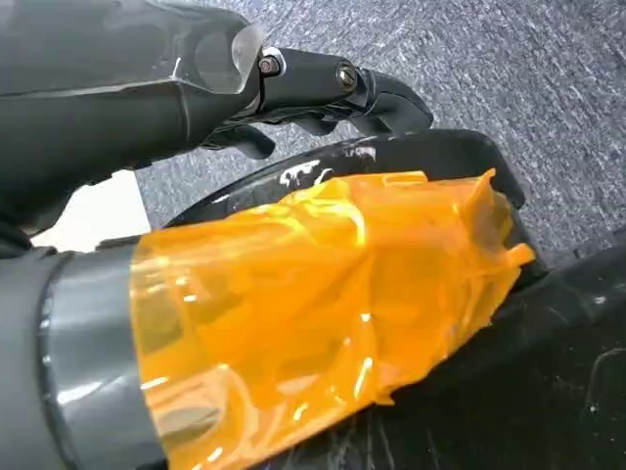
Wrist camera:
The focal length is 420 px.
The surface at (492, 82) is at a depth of 17 in.
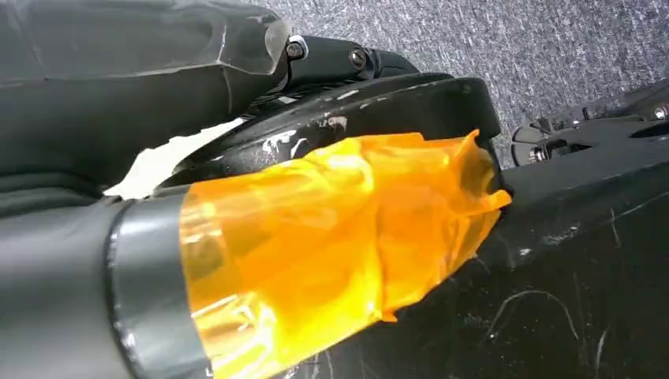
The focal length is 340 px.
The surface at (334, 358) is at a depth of 3 in.
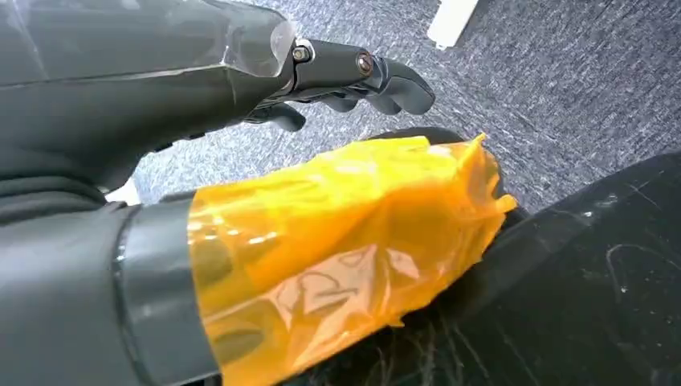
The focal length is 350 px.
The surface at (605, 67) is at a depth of 17 in.
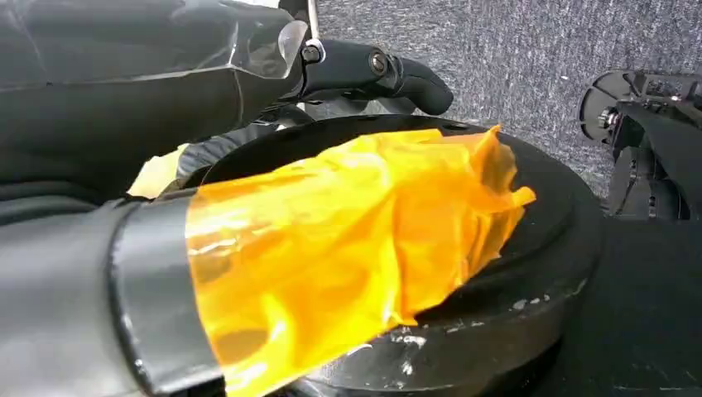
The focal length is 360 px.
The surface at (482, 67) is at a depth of 18 in.
